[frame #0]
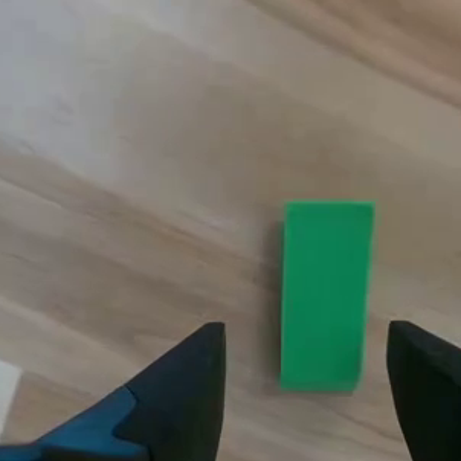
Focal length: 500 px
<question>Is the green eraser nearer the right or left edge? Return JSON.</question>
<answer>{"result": "right"}</answer>
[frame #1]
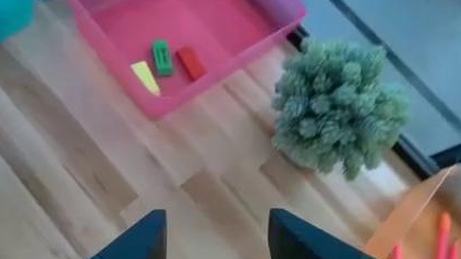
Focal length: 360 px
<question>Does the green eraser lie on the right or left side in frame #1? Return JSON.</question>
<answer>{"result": "left"}</answer>
